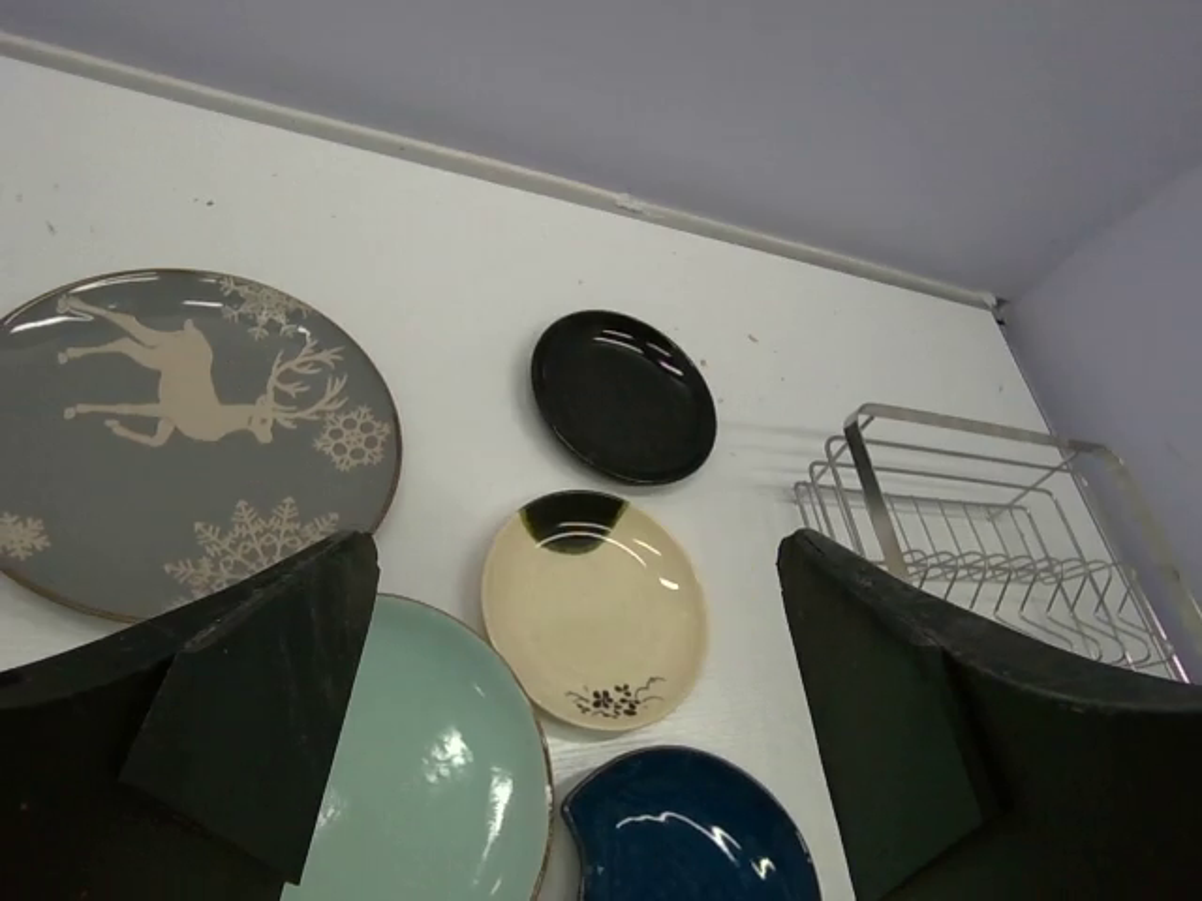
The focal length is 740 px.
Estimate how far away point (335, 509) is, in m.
0.413
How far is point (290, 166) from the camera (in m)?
0.528
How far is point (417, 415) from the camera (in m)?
0.472
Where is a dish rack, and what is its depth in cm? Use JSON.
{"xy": [970, 507], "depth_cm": 68.2}
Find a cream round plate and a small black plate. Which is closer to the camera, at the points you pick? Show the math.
Cream round plate: at (594, 605), depth ≈ 46.0 cm
Small black plate: at (624, 398), depth ≈ 55.2 cm
Comparison: 46.0 < 55.2
Closer to the camera: cream round plate
